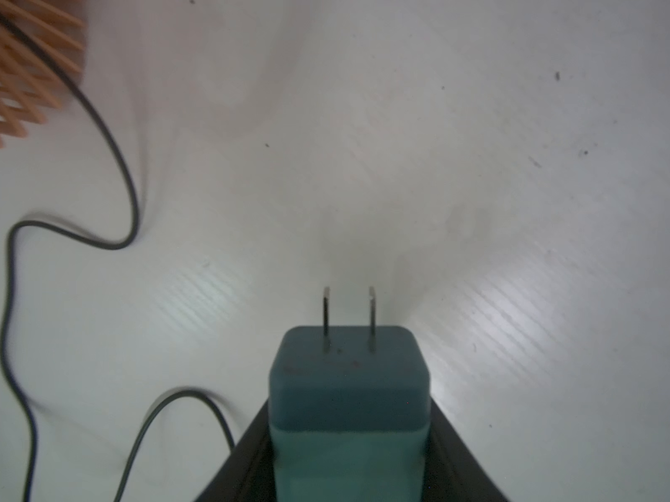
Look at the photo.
> How far is the plug adapter at [349, 390] from where the picture was taken?
About 6.6 cm
> Order the bare white tabletop at [514, 173] and the surface at [131, 199] by distance to the camera: which is closest?
The bare white tabletop at [514, 173]
> Between the surface at [185, 339] and the surface at [535, 70], which is at greater depth?
The surface at [185, 339]
> is the surface at [556, 125] further away than 4.6 cm from cam
Write 1 for yes and 0 for no.
1
> How far do you reckon the plug adapter at [349, 390] is from the bare white tabletop at [514, 173]?
About 10.3 cm
